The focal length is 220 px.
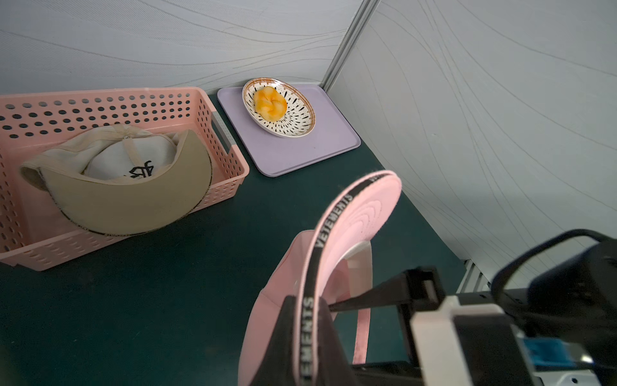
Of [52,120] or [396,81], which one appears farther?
[396,81]

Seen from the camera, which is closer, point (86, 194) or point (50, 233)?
point (86, 194)

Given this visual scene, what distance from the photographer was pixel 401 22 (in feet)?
1.983

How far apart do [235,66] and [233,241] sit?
0.420m

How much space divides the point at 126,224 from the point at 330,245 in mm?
269

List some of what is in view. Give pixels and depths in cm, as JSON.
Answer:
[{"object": "beige cap", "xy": [126, 197], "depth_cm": 27.3}]

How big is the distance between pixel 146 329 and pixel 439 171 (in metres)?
0.737

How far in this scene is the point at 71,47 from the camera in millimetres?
350

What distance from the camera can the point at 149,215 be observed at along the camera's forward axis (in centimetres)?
26.7

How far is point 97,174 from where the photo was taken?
1.033 feet

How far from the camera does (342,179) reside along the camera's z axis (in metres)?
0.593

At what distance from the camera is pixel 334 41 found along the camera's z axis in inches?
27.35

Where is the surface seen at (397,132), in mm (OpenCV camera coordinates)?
(300, -162, 699)

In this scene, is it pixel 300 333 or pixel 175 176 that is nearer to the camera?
pixel 300 333

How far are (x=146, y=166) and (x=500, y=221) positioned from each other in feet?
2.641

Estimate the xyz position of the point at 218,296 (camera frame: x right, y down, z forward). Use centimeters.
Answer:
(-13.5, 16.0, 33.7)

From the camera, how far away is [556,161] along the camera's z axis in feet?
1.532

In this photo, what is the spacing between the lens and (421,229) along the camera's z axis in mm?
626
